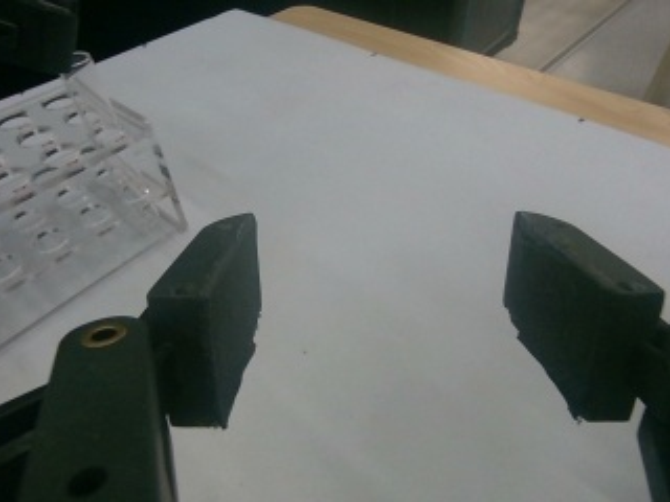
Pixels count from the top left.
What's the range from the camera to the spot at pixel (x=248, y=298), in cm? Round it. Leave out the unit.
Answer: 9
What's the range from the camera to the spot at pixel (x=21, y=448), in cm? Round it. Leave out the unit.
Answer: 6
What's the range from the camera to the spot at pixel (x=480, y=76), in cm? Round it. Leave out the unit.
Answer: 44
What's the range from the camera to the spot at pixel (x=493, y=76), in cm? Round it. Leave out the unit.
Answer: 44
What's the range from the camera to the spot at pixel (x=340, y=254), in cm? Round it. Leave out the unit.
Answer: 26
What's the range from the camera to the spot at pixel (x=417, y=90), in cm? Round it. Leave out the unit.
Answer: 38
